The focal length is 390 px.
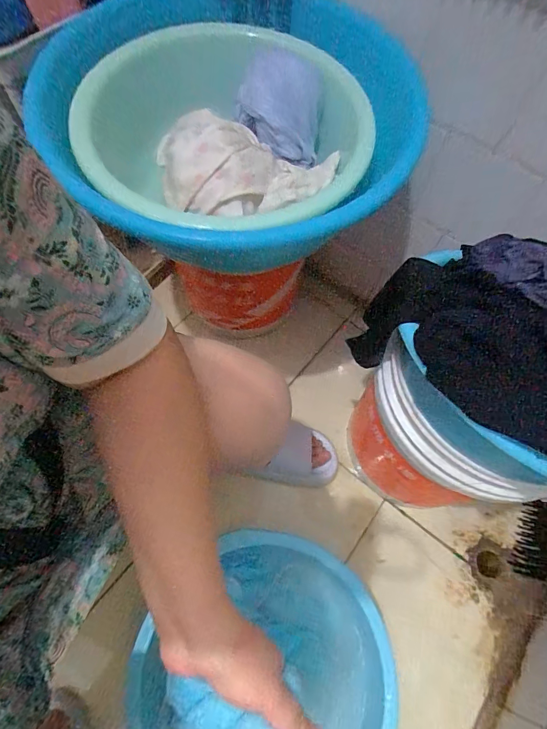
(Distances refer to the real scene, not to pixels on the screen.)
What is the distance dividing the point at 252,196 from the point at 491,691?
2.786ft

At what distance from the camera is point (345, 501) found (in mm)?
767

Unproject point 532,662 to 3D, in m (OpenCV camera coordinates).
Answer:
(0.420, 0.483, 0.630)

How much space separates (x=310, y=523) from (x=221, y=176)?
62.3 cm

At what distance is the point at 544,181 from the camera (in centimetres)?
54.2

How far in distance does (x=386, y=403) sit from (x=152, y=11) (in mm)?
690

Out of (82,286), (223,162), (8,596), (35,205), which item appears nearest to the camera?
(35,205)

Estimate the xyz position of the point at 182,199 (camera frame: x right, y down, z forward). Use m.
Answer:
(-0.116, -0.211, 0.497)

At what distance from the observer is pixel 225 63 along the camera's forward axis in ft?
1.80

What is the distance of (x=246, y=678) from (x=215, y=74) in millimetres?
705

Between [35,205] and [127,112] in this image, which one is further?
[127,112]

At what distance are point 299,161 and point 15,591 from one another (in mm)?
605

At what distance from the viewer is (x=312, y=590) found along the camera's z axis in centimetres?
58.1

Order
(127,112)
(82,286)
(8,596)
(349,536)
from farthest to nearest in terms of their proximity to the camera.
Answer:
(349,536), (127,112), (8,596), (82,286)

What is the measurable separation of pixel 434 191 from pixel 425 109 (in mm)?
176

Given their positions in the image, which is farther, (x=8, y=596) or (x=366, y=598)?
(x=366, y=598)

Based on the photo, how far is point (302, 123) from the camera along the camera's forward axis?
0.53 m

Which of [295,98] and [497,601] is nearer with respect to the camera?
[295,98]

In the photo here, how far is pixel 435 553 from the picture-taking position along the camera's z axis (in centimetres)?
73.4

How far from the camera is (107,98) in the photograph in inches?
25.30

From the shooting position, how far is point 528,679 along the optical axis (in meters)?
0.62

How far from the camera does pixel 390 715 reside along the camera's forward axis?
1.719ft

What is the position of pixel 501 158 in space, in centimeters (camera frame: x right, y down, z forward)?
(31.7, -28.6, 54.0)
